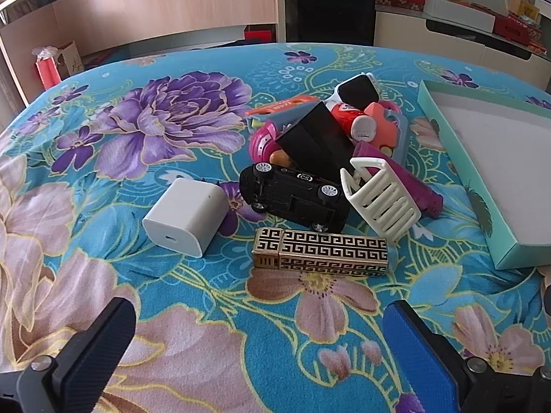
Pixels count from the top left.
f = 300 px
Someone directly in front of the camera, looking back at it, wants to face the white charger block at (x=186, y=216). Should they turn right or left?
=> right
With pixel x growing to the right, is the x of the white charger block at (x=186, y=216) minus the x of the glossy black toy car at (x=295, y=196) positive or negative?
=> negative
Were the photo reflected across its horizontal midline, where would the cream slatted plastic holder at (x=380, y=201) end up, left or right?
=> right
